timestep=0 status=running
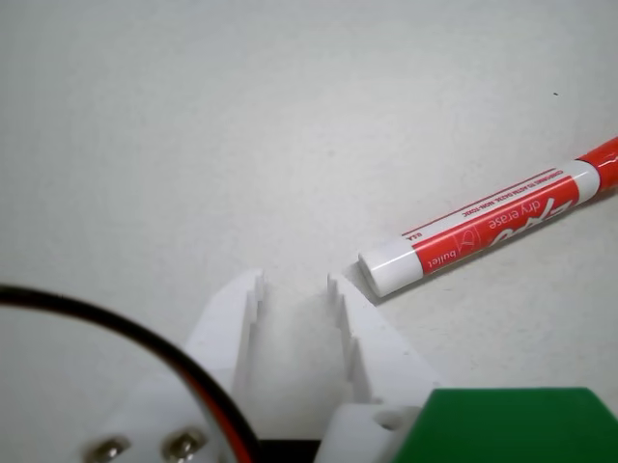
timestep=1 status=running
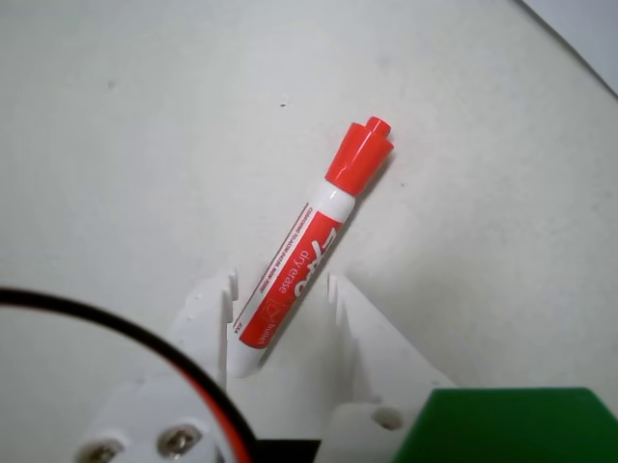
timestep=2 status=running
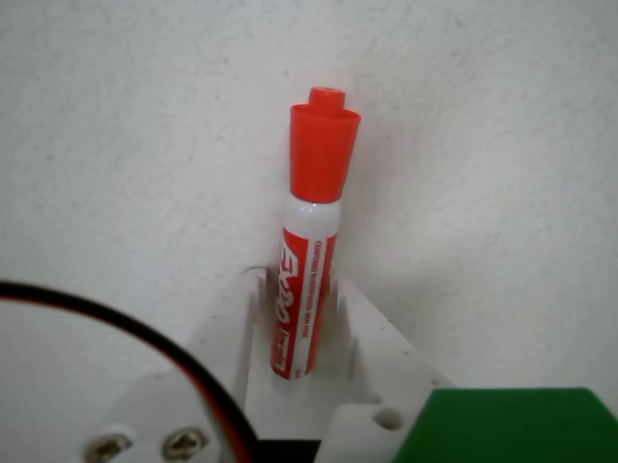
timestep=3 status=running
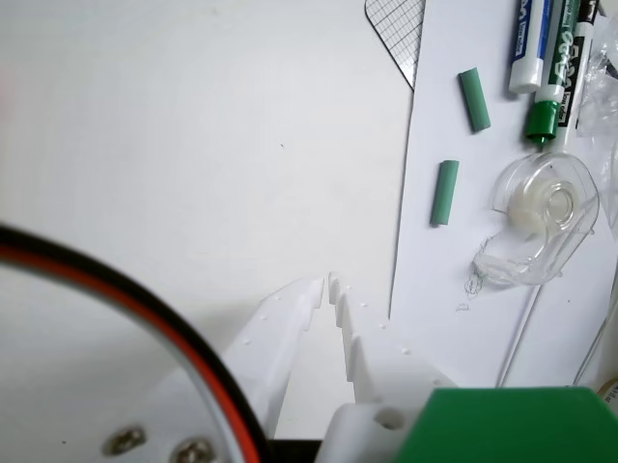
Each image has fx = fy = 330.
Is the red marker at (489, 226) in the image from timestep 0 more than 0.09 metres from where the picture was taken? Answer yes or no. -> Yes
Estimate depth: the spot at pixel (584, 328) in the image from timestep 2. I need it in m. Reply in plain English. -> I'd estimate 0.140 metres.
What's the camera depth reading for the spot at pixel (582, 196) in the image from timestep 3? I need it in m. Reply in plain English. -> 0.232 metres from the camera.
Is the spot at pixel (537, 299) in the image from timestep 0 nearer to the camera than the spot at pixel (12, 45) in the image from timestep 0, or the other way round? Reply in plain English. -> The spot at pixel (537, 299) in the image from timestep 0.
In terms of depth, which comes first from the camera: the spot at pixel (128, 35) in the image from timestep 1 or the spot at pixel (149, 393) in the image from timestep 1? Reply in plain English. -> That's the spot at pixel (149, 393) in the image from timestep 1.
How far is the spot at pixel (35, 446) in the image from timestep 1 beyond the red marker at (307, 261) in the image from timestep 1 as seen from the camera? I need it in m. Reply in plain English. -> by 0.055 metres
